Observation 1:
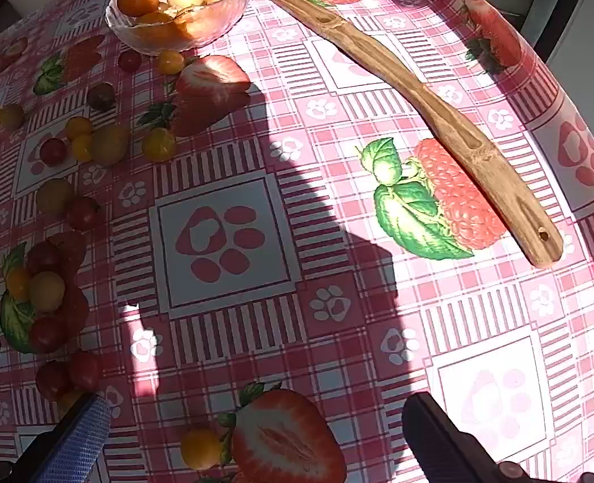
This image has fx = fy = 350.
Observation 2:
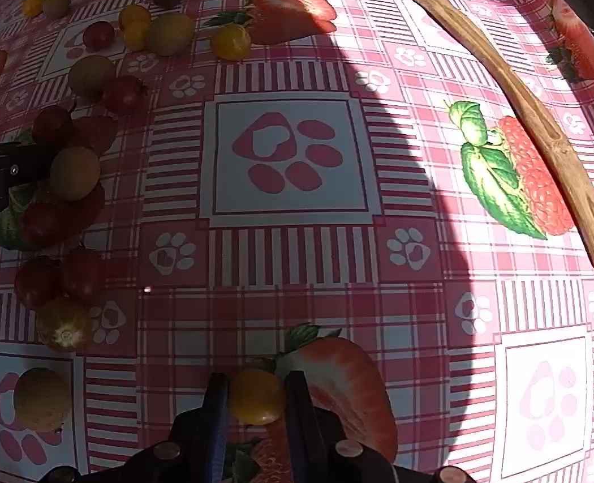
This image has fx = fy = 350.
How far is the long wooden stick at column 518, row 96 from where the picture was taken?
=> Approximately 6.8 inches.
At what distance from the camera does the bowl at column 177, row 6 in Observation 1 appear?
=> Around 9.6 inches.
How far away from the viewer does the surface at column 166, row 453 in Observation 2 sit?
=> Somewhere near 2.6 inches.
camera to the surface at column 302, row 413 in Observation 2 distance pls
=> The camera is 3.6 inches from the surface at column 302, row 413 in Observation 2.
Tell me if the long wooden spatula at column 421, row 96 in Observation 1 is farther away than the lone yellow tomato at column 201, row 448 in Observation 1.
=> yes
